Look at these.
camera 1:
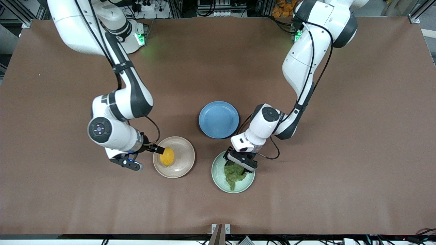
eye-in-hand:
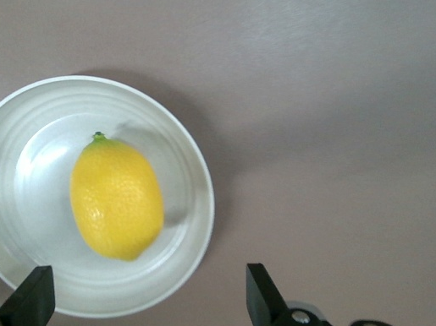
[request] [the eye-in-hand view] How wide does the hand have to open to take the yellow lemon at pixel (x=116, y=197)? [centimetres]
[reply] 7
